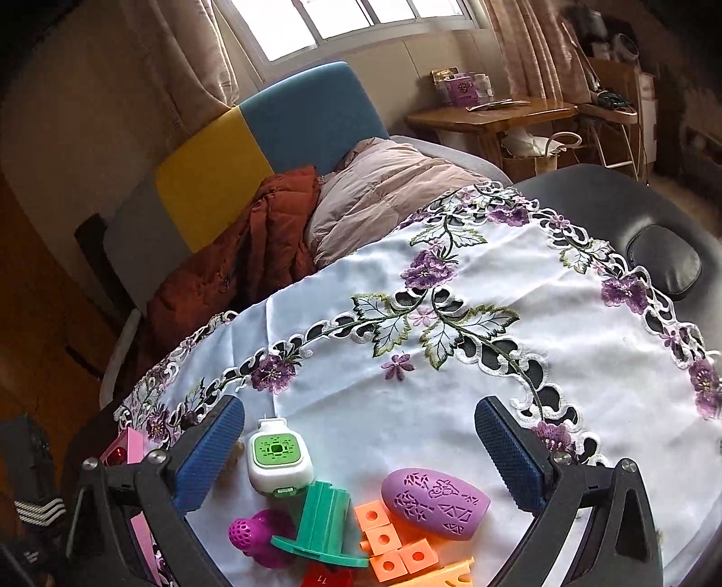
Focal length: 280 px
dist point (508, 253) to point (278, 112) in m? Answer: About 0.769 metres apart.
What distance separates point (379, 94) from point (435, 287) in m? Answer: Around 1.044 metres, point to point.
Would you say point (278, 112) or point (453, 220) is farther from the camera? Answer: It's point (278, 112).
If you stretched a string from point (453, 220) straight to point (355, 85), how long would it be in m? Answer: I get 0.662 metres.
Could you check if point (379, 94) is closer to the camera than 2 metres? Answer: Yes.
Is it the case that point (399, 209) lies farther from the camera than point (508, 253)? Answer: Yes.
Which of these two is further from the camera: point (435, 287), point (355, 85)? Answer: Point (355, 85), by depth.
